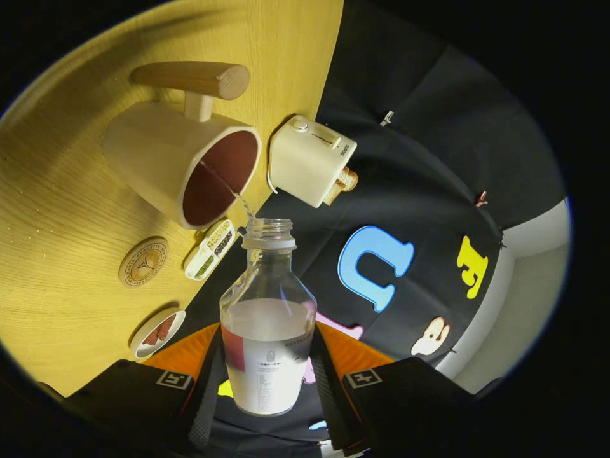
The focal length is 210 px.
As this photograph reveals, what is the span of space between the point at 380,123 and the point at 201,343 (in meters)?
1.143

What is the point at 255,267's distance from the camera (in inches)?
4.28

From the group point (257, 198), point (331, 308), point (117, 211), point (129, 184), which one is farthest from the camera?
point (331, 308)

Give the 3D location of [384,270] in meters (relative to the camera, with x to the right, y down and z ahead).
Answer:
(0.307, 0.176, 0.745)

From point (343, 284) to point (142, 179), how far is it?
2.330 ft

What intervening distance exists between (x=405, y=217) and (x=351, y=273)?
36.5cm

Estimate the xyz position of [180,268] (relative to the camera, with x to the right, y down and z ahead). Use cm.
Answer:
(-20.2, 7.5, 29.3)

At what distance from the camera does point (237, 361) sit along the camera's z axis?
95 millimetres

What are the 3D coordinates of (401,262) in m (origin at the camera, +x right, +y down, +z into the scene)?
(0.391, 0.146, 0.767)

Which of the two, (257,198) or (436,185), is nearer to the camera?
(257,198)

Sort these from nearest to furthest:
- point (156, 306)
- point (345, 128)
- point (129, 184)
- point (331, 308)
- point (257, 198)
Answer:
point (129, 184)
point (156, 306)
point (257, 198)
point (331, 308)
point (345, 128)

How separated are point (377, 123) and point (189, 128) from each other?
3.630 ft

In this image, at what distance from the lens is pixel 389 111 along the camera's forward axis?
2.700 feet

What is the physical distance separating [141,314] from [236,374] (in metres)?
0.255

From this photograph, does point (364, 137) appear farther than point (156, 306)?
Yes

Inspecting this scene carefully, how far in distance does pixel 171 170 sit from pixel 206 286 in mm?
653

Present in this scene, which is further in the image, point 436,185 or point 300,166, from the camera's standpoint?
point 436,185

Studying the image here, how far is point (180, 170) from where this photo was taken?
70 mm

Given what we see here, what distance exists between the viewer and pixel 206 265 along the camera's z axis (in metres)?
0.352

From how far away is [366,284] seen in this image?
720mm

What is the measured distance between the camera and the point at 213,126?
0.251ft

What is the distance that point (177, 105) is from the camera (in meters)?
0.089

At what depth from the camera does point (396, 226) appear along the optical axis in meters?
0.799
